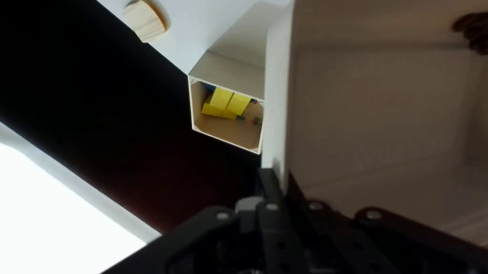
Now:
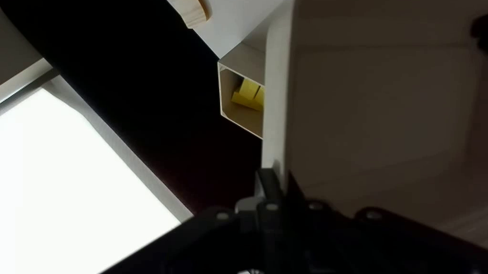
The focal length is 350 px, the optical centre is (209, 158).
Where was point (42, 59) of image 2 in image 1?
out of view
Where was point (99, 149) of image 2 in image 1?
[45, 184]
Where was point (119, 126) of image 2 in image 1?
[64, 155]
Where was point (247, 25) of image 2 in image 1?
[213, 33]
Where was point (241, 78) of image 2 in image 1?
[212, 88]
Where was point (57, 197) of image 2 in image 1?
[4, 248]
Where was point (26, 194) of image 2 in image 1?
out of view
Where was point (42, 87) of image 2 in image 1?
out of view
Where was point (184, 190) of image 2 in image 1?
[148, 211]
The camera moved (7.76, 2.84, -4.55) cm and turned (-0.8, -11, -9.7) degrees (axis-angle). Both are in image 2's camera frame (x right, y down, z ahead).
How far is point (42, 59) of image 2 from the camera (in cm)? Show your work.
Same point in image 1: out of view, so can't triangulate
Estimated depth ≈ 113.4 cm
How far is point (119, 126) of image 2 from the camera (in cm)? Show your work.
Same point in image 1: (64, 155)
Lens distortion: small
Without the rotation = (64, 155) rotated by (0.8, 11, 9.7) degrees = (140, 133)
Parallax in x = 140 − 119 = 21 px
Pixels from centre = 140 − 209 = -69 px
Depth = (focal length × move right − pixels from centre × move ahead) / parallax = (350 × 7.76 − (-69) × (-4.55)) / 21 = (2716 − 313.95) / 21 = 2402.05 / 21 = 114.4 cm
